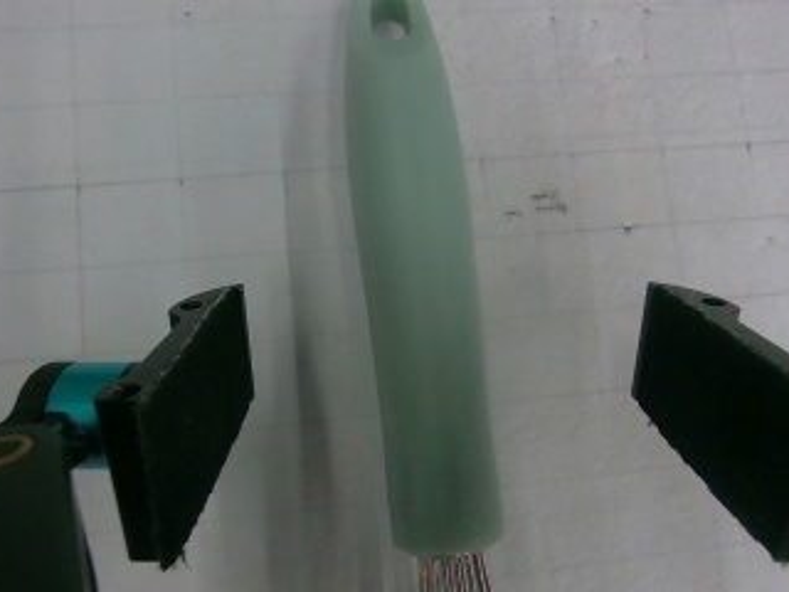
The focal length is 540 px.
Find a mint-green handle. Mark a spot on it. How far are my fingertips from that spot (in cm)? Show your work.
Where the fingertips would meet: pixel (429, 326), depth ≈ 11.2 cm
Mint-green handle: pixel (403, 139), depth ≈ 10.8 cm
Forward = object depth - fingertip depth = 10.8 - 11.2 = -0.4 cm
Right of the fingertips ≈ -0.6 cm
Down from the fingertips ≈ -3.8 cm
Distance = √(forward² + right² + down²) = √((-0.4)² + (-0.6)² + (-3.8)²) = 3.9 cm
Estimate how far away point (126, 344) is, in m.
0.122
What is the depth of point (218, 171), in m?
0.127
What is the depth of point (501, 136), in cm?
13.3
